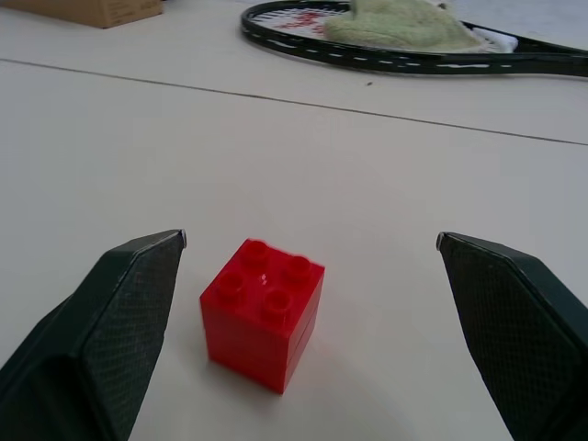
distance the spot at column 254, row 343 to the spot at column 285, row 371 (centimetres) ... 1.3
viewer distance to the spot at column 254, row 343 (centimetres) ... 10.9
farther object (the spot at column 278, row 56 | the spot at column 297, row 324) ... spot at column 278, row 56
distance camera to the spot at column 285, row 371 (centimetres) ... 11.1
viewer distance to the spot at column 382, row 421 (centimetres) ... 10.9
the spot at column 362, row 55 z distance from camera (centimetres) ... 36.2
